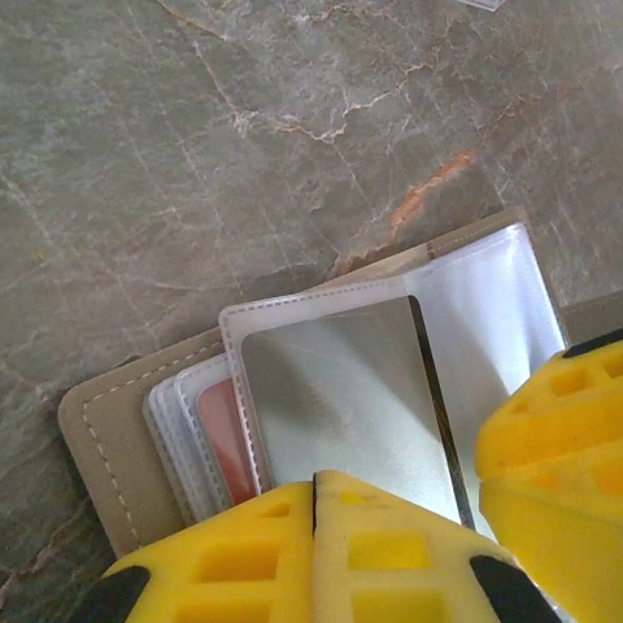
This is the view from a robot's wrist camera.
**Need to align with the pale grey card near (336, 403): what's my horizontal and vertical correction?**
Right: 0.3 cm, then up: 0.3 cm

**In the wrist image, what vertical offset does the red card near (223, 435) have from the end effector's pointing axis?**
Up: 0.8 cm

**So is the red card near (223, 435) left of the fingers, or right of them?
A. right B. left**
B.

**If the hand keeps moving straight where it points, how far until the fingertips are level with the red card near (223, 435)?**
0.9 cm

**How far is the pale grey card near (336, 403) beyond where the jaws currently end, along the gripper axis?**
2.7 cm

